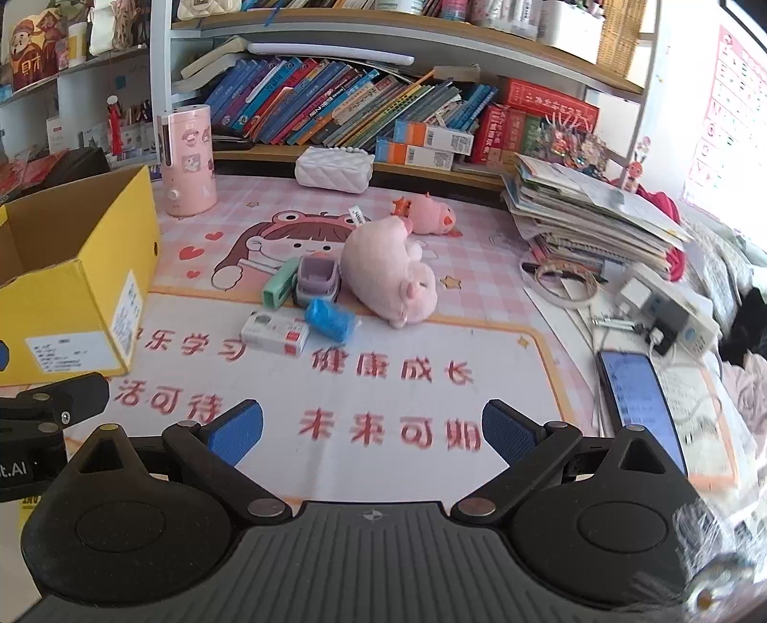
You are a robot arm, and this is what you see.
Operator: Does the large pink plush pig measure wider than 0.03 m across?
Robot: yep
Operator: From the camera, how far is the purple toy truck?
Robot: approximately 0.339 m
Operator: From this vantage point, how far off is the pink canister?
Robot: approximately 0.426 m
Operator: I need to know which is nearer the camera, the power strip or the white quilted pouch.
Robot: the power strip
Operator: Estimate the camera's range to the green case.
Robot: approximately 0.335 m
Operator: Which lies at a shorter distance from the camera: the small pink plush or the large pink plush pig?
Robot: the large pink plush pig
